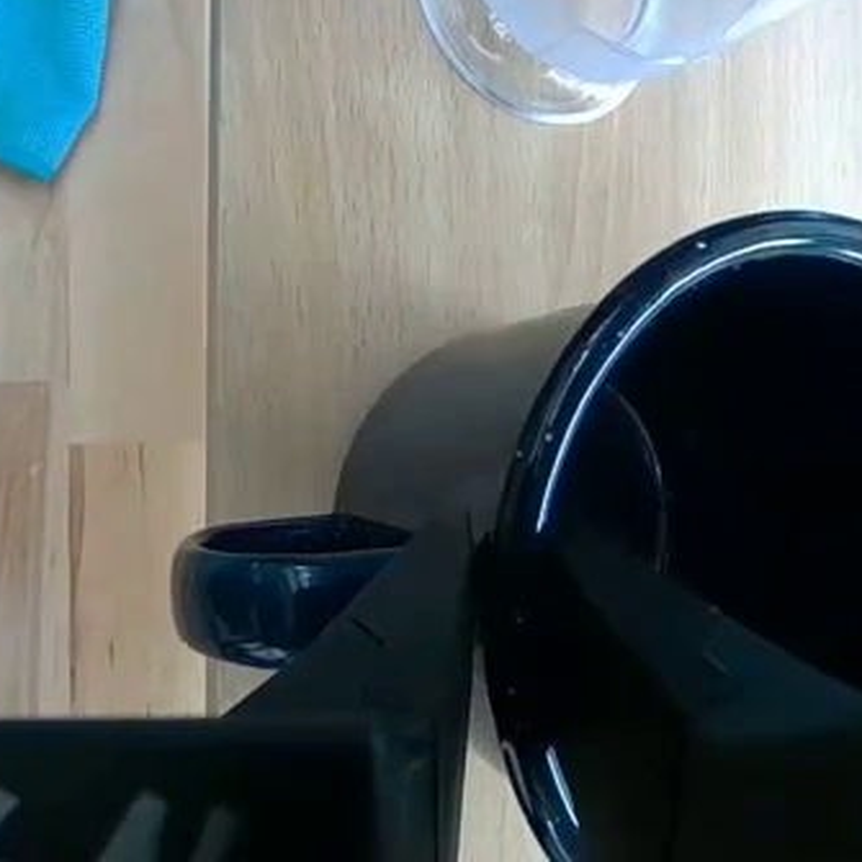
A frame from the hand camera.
Which direction word would mislead someone about where the black mug at (721, 528) is relative to the handle at (276, 587), right or left?
[A] left
[B] right
A
Suppose the handle at (276, 587) leans over sideways onto the black mug at (721, 528). Which side of the handle at (276, 587) should be propped, right or left, camera's view?
[A] left
[B] right
B
